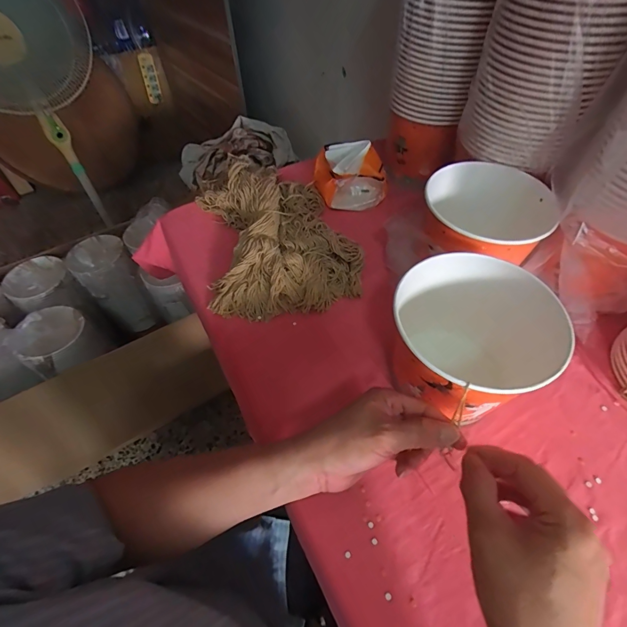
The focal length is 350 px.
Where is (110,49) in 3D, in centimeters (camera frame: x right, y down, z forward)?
(-114.2, -148.4, 196.6)

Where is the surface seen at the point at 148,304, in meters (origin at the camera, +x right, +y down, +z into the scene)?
(-0.555, -0.029, 1.176)

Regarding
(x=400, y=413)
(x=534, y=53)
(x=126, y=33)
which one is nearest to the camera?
(x=400, y=413)

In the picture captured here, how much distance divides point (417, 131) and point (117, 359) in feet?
2.62

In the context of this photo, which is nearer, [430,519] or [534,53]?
[430,519]

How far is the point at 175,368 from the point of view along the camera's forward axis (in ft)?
2.80

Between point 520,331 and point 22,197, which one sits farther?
point 22,197

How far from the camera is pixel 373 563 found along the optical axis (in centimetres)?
33.2

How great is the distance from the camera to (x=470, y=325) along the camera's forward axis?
1.436 feet

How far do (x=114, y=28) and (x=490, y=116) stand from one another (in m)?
2.31

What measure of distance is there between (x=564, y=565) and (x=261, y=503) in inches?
9.50

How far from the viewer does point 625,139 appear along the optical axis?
33.0cm

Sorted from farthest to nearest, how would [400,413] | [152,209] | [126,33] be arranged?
[126,33], [152,209], [400,413]

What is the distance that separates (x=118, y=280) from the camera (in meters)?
1.06

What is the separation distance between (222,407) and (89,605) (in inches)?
37.76

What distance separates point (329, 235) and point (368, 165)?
0.604ft

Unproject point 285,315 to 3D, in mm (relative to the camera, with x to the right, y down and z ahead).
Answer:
(-40, 3, 503)

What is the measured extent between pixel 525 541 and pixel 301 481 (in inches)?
6.77

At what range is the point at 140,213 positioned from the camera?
1109 millimetres

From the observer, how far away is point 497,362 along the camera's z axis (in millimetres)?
437

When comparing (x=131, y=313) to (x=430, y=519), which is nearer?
(x=430, y=519)

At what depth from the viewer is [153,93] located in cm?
195.5

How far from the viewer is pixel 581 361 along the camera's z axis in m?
0.45
